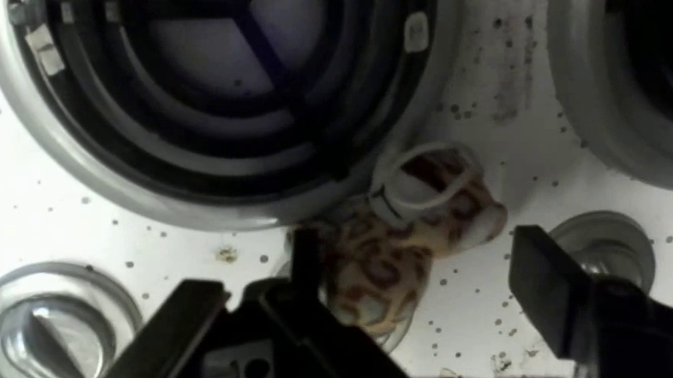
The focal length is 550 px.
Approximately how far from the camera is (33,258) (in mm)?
177

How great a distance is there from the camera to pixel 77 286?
18.0 cm

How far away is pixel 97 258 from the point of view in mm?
181

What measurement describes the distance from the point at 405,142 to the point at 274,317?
0.298 feet

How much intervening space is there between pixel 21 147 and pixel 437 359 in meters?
0.170

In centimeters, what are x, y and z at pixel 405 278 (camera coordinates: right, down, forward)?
(1.9, 2.5, 15.5)

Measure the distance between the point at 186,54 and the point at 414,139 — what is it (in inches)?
3.06

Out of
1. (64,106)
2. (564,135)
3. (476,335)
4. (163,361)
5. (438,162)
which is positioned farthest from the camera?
(476,335)

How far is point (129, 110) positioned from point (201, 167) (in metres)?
0.026

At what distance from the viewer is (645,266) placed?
224 millimetres

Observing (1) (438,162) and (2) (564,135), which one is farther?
(2) (564,135)

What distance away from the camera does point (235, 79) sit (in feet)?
0.545

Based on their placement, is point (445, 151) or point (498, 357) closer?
point (445, 151)

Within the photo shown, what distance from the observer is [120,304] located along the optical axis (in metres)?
0.186

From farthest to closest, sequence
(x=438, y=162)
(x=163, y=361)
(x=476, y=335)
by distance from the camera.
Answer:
(x=476, y=335) → (x=438, y=162) → (x=163, y=361)

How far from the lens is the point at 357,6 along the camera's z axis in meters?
0.164

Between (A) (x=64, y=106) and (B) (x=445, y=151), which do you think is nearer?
(A) (x=64, y=106)

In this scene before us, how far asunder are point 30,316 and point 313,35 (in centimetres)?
12.9

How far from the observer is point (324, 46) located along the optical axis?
6.60 inches

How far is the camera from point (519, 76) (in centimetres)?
19.1

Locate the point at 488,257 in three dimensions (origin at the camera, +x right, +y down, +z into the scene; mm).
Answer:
(58, 26, 212)

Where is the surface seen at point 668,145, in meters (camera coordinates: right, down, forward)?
(0.120, -0.016, 0.201)

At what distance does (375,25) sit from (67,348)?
0.480 feet
